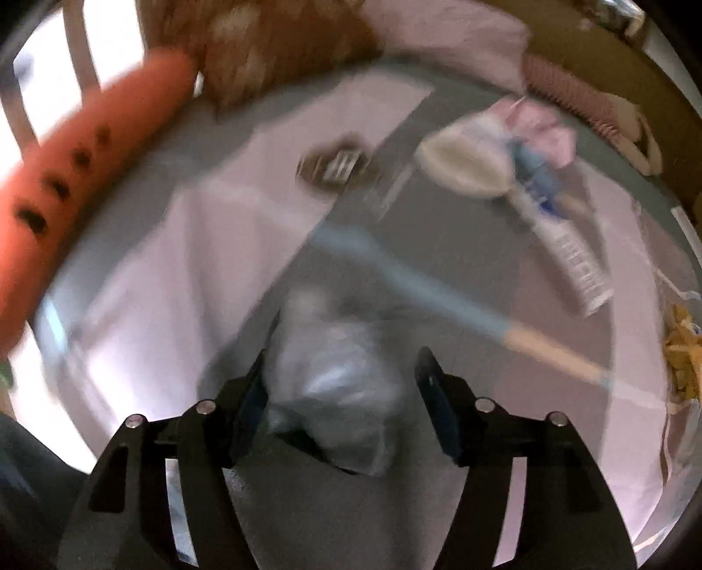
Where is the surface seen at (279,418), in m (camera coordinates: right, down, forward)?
(-0.034, 0.067, 0.121)

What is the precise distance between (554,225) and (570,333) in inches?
3.49

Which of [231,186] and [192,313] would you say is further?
[231,186]

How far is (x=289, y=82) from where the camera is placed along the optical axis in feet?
1.074

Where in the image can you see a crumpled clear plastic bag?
[334, 395]

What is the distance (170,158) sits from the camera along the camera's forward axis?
0.235 metres

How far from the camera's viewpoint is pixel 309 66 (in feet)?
1.077

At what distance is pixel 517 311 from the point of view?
0.514ft

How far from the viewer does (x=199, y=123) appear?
10.87 inches

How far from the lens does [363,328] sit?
14.8cm

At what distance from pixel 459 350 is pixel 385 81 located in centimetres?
44.0

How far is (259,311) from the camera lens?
15.0 cm

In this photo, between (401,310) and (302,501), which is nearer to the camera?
(302,501)

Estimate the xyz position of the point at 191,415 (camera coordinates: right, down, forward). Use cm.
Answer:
(-4.9, 4.1, 6.7)

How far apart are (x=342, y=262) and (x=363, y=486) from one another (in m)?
0.130

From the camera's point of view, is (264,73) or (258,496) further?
(264,73)

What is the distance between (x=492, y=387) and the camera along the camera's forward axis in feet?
0.432

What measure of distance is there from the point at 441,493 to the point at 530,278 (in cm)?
15.9
